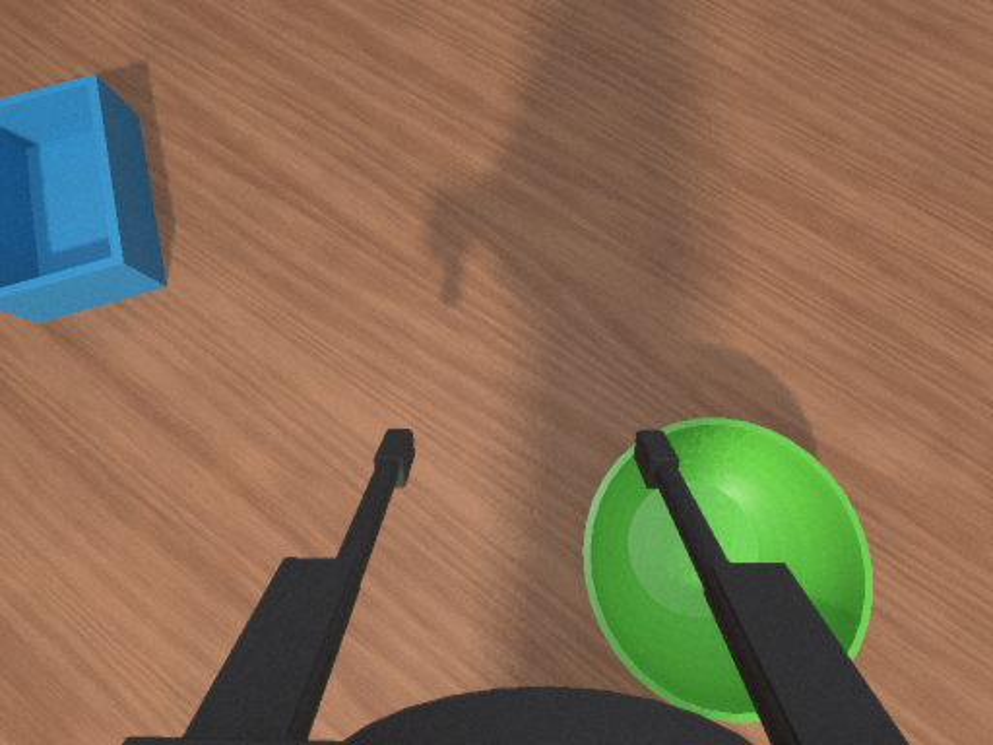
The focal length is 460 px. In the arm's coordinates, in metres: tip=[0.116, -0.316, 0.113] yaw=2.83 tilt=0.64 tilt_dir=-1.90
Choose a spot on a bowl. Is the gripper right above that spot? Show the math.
Bowl: pixel (751, 522)
Spot straight below the gripper: (517, 451)
Gap right in the image ≈ 0.114 m
Gap up in the image ≈ -0.033 m
Image right, in the arm's axes = (cos(yaw), sin(yaw)) = (cos(2.83), sin(2.83)) = (-0.952, 0.307)
Image up, in the arm's axes = (-sin(yaw), cos(yaw)) = (-0.307, -0.952)
Move = gap right × image right + gap up × image up = 0.114 × (-0.952, 0.307) + (-0.033) × (-0.307, -0.952) = (-0.098, 0.066) m
New position = tip + move = (0.116, -0.316) + (-0.098, 0.066) = (0.018, -0.250) m
Length of the move = √((-0.098)² + 0.066²) = 0.118 m
Lined up (within 0.02 m)? 0.118 ≥ 0.02, so no
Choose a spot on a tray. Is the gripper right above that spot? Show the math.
Tray: pixel (70, 202)
Spot straight below the gripper: (517, 451)
Gap right in the image ≈ -0.259 m
Gap up in the image ≈ 0.141 m
Image right, in the arm's axes = (cos(yaw), sin(yaw)) = (cos(2.83), sin(2.83)) = (-0.952, 0.307)
Image up, in the arm's axes = (-sin(yaw), cos(yaw)) = (-0.307, -0.952)
Move = gap right × image right + gap up × image up = -0.259 × (-0.952, 0.307) + 0.141 × (-0.307, -0.952) = (0.203, -0.214) m
New position = tip + move = (0.116, -0.316) + (0.203, -0.214) = (0.319, -0.530) m
Length of the move = √(0.203² + (-0.214)²) = 0.295 m
Lined up (within 0.02 m)? 0.295 ≥ 0.02, so no
